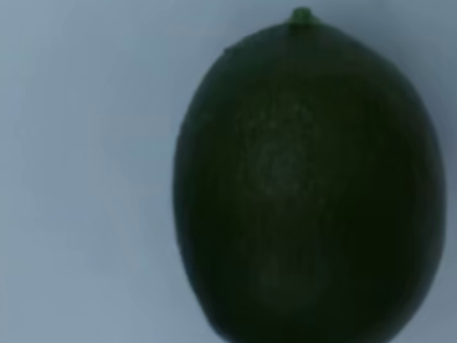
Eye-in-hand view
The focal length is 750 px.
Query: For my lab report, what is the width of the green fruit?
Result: 0.059 meters
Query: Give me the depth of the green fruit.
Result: 0.137 meters
